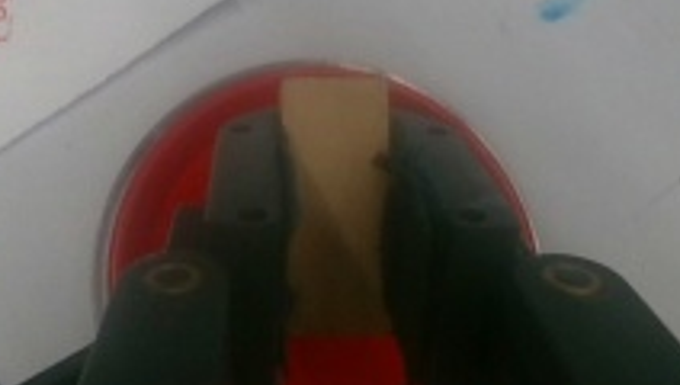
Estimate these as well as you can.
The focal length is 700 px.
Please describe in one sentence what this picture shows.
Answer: A dark gripper holds a tan rectangular block above a round red object resting on a whitish surface.
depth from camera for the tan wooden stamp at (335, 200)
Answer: approx. 9.5 cm
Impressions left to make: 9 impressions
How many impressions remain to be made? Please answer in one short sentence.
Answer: There are 9 impressions left to make.
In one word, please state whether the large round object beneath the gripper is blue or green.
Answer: Red
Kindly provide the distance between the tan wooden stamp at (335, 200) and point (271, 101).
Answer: approx. 4.0 cm
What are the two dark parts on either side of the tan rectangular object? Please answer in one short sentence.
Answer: They are the jaws of a gripper.
